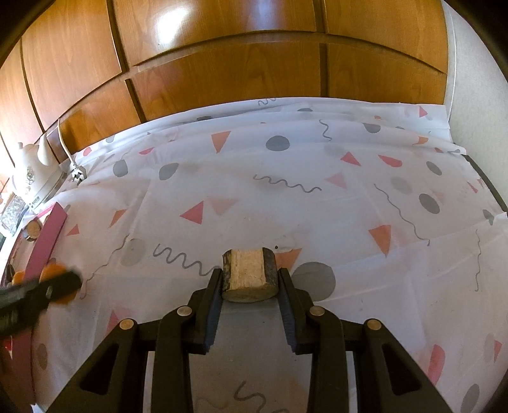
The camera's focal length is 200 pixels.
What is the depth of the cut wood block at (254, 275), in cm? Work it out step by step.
True size ≈ 2.9 cm
Edges: (224, 277), (277, 274)
Apparent size = √((277 − 224)² + (277 − 274)²) = 53 px
Distance from the camera = focal length × true size ÷ apparent size = 200 × 2.9 ÷ 53 = 10.9 cm
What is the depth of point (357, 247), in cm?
13.0
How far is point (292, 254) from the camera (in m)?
0.14
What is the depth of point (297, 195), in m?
0.17
